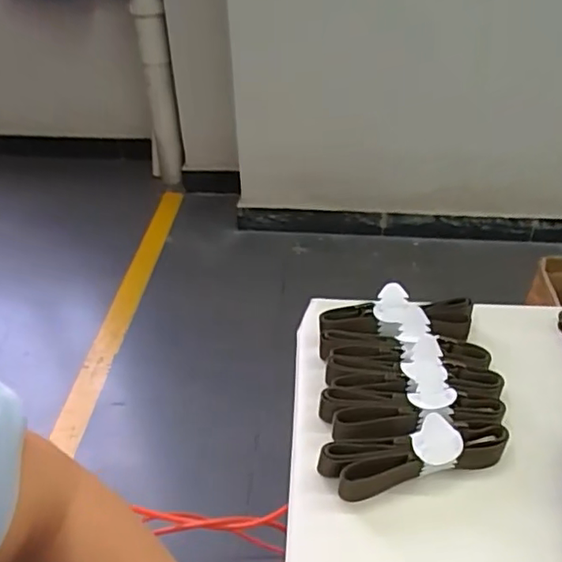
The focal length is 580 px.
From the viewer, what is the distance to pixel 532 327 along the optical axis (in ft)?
2.461

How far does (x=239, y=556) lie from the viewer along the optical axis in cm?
136.3

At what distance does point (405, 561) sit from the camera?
1.665 ft

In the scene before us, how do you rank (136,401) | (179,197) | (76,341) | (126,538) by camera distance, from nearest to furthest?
(126,538), (136,401), (76,341), (179,197)

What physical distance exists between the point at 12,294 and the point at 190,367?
0.998 meters

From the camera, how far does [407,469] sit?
544mm

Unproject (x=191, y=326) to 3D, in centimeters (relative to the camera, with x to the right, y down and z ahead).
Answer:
(-33.2, 17.3, 216.9)

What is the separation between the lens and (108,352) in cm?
191.6

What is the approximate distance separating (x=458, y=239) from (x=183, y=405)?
1.322 meters

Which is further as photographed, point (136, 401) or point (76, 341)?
point (76, 341)

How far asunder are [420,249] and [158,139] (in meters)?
1.249

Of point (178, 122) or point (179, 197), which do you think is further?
point (179, 197)

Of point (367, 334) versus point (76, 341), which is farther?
point (76, 341)

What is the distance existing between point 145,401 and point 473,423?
57.69 inches

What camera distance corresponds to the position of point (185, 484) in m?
1.708

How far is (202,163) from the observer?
2.544 meters

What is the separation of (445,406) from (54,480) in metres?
0.401

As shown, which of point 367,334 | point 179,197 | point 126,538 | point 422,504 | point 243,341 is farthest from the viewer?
point 179,197

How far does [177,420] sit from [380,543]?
4.597 feet

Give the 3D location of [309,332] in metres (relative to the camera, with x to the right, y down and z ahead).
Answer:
(0.037, 0.068, 0.748)

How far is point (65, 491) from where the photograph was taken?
32.4 cm

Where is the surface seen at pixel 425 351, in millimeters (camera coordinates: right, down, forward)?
(163, 80, 643)

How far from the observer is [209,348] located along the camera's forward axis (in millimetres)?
2090
